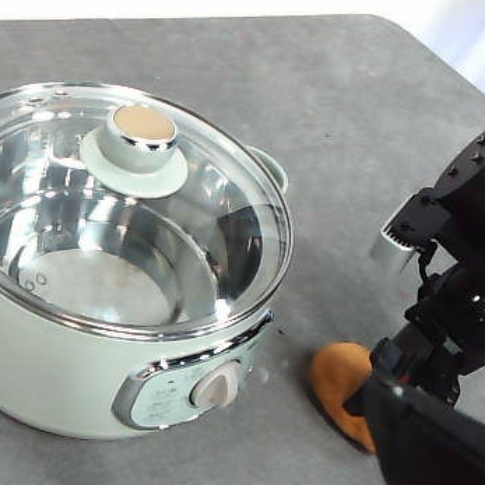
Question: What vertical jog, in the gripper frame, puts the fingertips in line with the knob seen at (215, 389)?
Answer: 13.6 centimeters down

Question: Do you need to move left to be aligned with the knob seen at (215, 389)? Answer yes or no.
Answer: No

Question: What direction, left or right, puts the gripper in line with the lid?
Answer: Left

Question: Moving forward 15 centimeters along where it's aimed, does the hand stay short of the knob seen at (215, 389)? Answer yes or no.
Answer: Yes

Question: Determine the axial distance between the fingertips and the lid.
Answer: 39.3 centimeters

